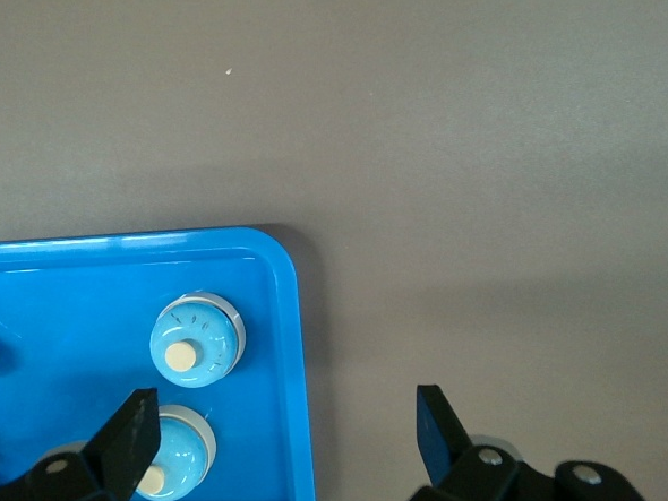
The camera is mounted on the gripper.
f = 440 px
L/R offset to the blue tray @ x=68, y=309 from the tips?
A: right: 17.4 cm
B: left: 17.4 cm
B
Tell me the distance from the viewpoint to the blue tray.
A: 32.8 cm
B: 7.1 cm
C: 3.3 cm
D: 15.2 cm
A
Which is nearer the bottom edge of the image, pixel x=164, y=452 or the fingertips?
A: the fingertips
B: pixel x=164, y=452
B
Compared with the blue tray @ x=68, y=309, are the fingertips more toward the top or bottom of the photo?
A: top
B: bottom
B
